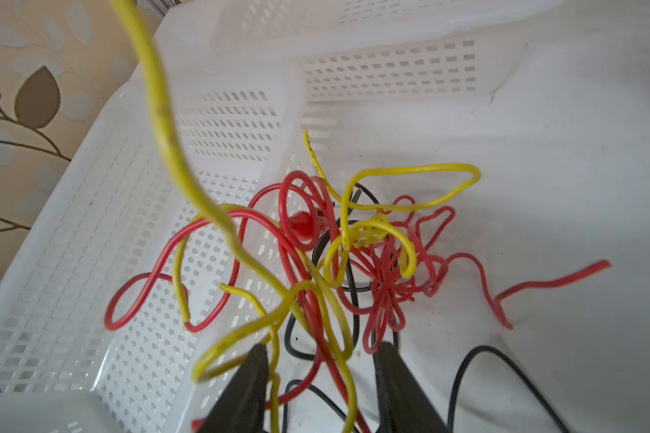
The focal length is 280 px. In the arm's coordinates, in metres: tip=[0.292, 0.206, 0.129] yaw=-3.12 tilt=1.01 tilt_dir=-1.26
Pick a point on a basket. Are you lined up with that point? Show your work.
Basket: at (387, 30)
Where the gripper would land if lowered vertically: (328, 358)
Offset right in the picture ≈ 0.040 m
Offset up in the picture ≈ 0.155 m
Picture right, in the arm's axes = (cos(yaw), sin(yaw)) = (cos(-3.12), sin(-3.12)) = (-1.000, -0.022)
Picture up, in the arm's axes = (-sin(yaw), cos(yaw)) = (0.022, -1.000)
Move = offset right × picture right + offset up × picture up = 0.040 × (-1.000, -0.022) + 0.155 × (0.022, -1.000) = (-0.037, -0.156) m
Target = tip + move = (0.292, 0.206) + (-0.037, -0.156) = (0.255, 0.050) m
Distance to move = √((-0.037)² + (-0.156)²) = 0.160 m
Lined up (within 0.02 m)? 0.160 ≥ 0.02, so no
